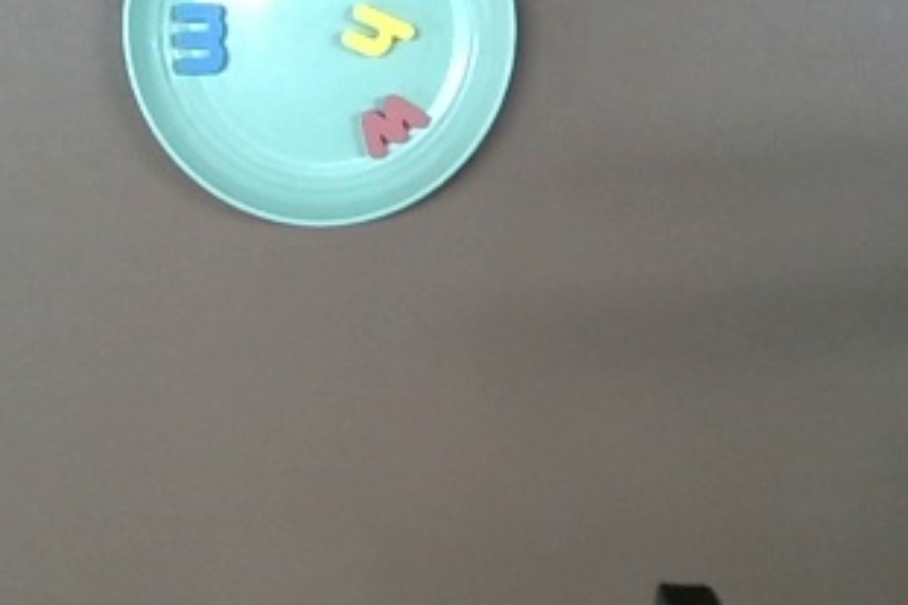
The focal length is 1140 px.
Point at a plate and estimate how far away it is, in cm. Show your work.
Position in the image: (316, 10)
Endpoints: (124, 26), (515, 26)
Apparent size = 515 - 124 = 391 px
Real size: about 19.9 cm
Distance from the camera = focal length * real size / apparent size = 1140 * 19.9 / 391 = 58.0 cm
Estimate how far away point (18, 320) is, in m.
0.621
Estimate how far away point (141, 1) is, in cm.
57.5
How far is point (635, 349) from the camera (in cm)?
62.7
